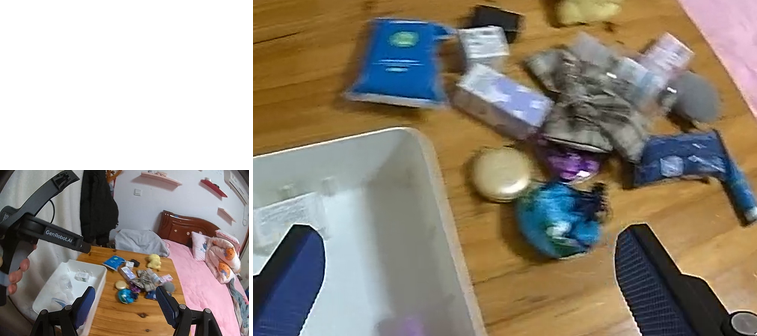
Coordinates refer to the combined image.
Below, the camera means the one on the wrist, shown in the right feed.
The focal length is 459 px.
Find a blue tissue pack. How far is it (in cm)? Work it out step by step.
Location: (400, 63)
Opposite edges: (361, 58), (441, 67)
Size in pixels = √((441 - 361)² + (67 - 58)²) = 81 px
Actual size ≈ 7.4 cm
Distance = focal length × actual size / size in pixels = 459 × 7.4 / 81 = 41.9 cm
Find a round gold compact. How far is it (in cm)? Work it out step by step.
Location: (499, 173)
Opposite edges: (471, 174), (531, 174)
Size in pixels = 531 - 471 = 60 px
Actual size ≈ 5.0 cm
Distance = focal length × actual size / size in pixels = 459 × 5.0 / 60 = 38.2 cm
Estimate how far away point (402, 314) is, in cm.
33.2
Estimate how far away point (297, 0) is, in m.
0.498
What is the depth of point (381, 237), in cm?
36.4
